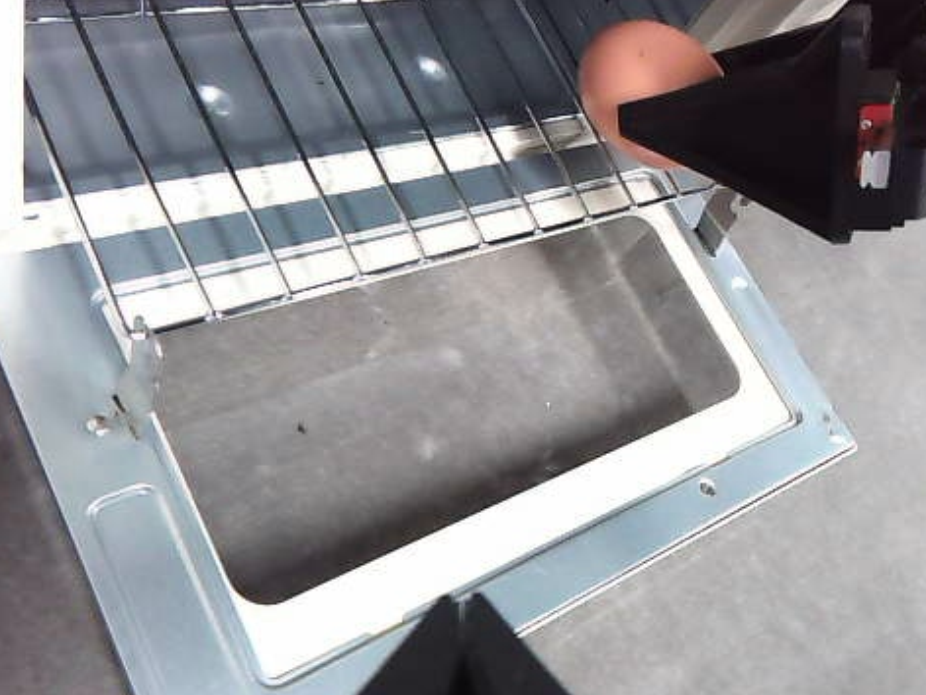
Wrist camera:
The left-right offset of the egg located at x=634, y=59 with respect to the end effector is 2 inches right.
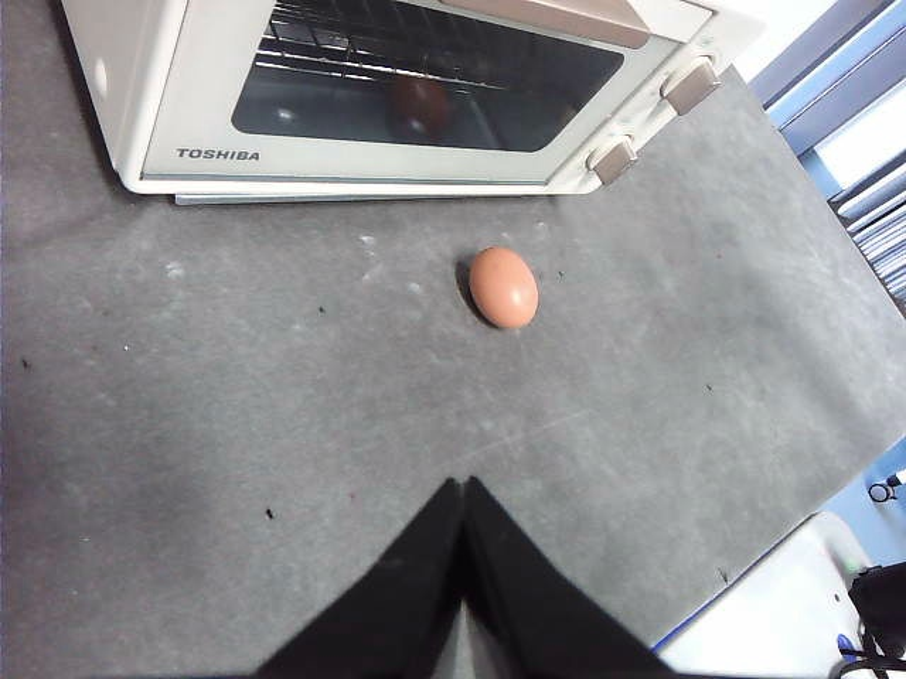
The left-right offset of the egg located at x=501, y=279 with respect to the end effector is 1 inch right.
